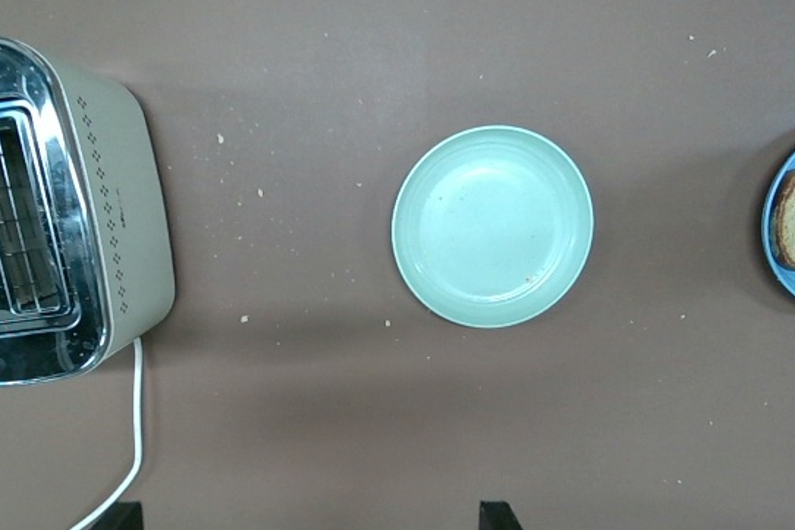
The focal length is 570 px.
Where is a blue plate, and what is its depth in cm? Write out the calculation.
Pixel: (493, 212)
Opposite edges: (392, 226), (593, 226)
Span in the image = 593 - 392 = 201 px
True span ≈ 19.8 cm
Depth = focal length × true span / span in the image = 570 × 19.8 / 201 = 56.1 cm
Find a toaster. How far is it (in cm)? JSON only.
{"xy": [46, 138], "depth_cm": 39.0}
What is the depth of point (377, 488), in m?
0.64
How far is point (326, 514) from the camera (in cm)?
64.6
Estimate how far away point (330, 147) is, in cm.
56.4
